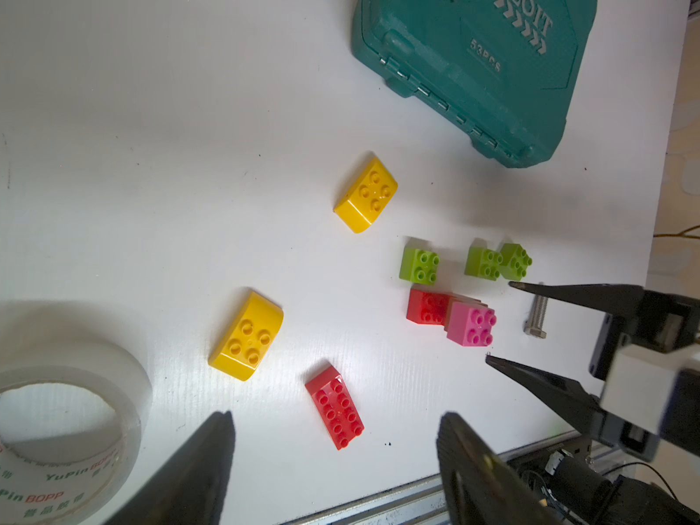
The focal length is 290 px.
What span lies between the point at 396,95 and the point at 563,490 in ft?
1.770

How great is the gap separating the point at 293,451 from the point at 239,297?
0.148 m

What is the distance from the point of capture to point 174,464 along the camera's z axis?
69 millimetres

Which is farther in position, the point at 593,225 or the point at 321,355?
the point at 593,225

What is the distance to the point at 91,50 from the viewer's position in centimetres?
17.9

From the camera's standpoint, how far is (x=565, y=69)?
1.028 feet

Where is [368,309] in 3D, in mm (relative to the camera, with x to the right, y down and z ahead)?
(17, 44, 293)

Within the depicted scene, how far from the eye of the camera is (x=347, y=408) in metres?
0.271

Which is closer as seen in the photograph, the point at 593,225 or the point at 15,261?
the point at 15,261

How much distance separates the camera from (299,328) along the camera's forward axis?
262 mm

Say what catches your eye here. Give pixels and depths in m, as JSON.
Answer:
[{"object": "tape roll", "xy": [7, 472], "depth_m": 0.168}]

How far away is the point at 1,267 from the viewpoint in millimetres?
169

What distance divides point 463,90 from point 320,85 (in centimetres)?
12.5

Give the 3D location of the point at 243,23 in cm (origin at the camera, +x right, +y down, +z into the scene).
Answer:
(-8.1, -16.9, 21.8)

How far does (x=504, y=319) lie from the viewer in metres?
0.390

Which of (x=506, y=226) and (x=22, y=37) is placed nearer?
(x=22, y=37)

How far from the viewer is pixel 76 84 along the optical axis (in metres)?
0.177

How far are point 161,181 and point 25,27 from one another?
0.103 m
